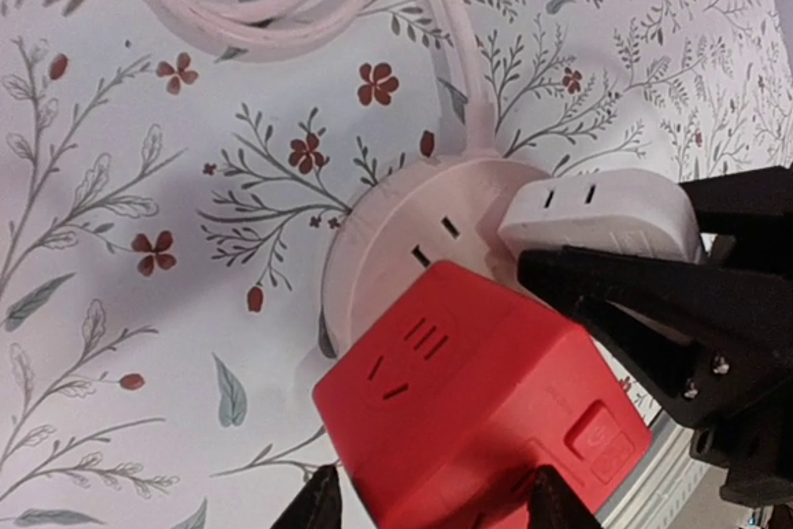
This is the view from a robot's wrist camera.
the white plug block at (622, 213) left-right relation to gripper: right
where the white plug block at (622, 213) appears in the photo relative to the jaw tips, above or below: above
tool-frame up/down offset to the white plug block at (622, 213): up 5.1 centimeters
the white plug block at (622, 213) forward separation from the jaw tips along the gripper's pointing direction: 3.6 centimeters
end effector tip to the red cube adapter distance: 2.5 centimeters
